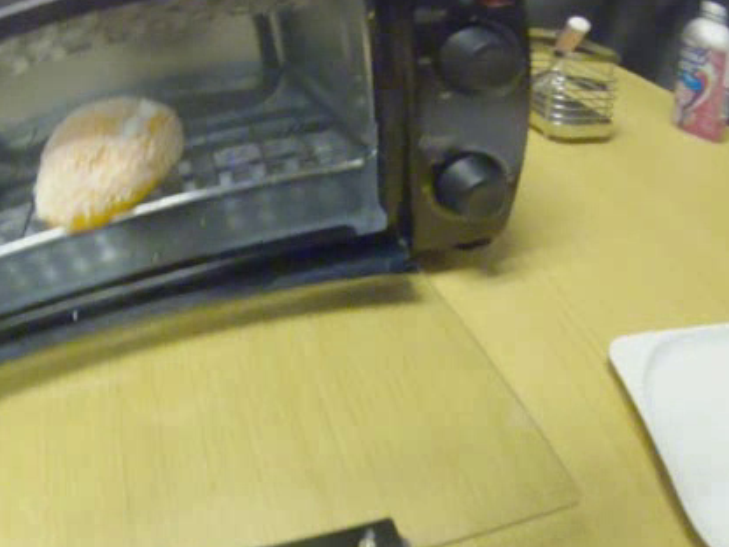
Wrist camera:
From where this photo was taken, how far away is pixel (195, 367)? Pixel (195, 367) sits about 10.4 in away.
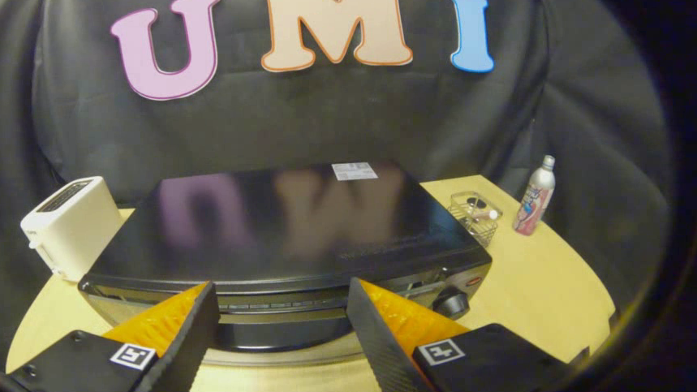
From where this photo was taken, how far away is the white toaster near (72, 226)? The white toaster near (72, 226) sits about 10.3 in away.
